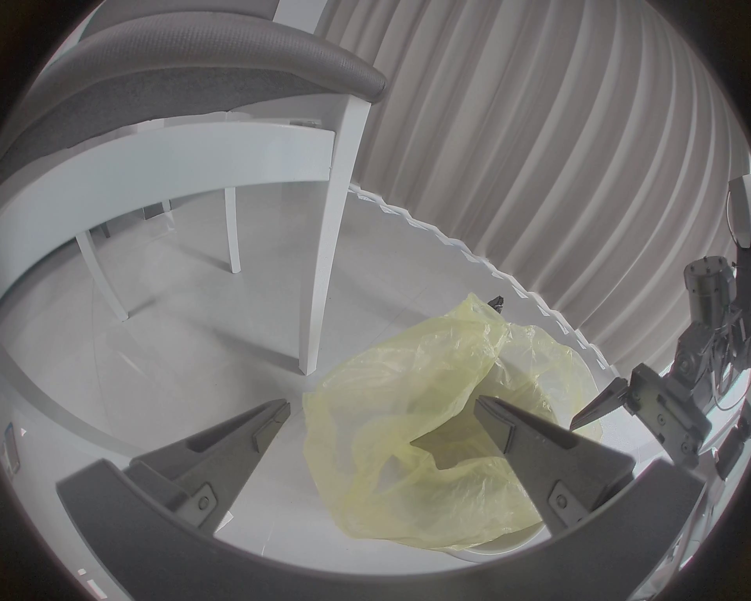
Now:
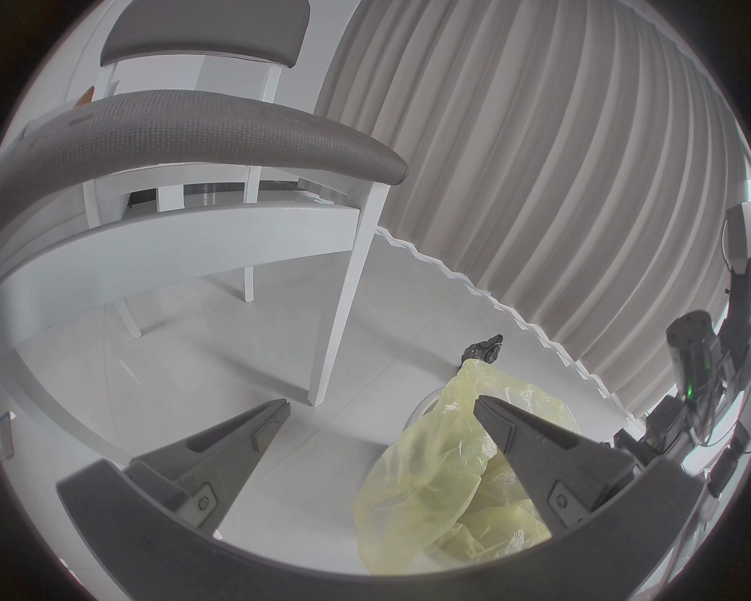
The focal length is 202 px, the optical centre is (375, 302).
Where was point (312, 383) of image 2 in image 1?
[301, 346]
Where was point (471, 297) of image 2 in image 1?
[469, 265]
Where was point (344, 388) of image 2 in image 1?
[337, 355]
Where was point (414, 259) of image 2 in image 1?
[408, 226]
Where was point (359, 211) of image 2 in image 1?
[334, 134]
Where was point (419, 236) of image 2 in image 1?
[413, 202]
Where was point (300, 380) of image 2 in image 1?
[290, 348]
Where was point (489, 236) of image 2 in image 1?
[487, 201]
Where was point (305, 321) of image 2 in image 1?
[295, 289]
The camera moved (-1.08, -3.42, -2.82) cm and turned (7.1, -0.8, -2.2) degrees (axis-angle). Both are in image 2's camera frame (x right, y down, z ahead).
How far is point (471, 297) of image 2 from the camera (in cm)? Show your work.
Same point in image 1: (469, 265)
Lens distortion: small
Without the rotation = (469, 265) rotated by (-7.1, 0.8, 2.2) degrees = (472, 294)
Parallax in y = 294 - 297 = -3 px, too small to triangulate
Estimated depth ~ 109.9 cm
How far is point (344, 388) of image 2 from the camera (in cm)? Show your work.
Same point in image 1: (337, 355)
Lens distortion: small
Without the rotation = (337, 355) rotated by (-7.1, 0.8, 2.2) degrees = (336, 381)
Parallax in x = 336 - 344 = -8 px, too small to triangulate
Estimated depth ~ 45.6 cm
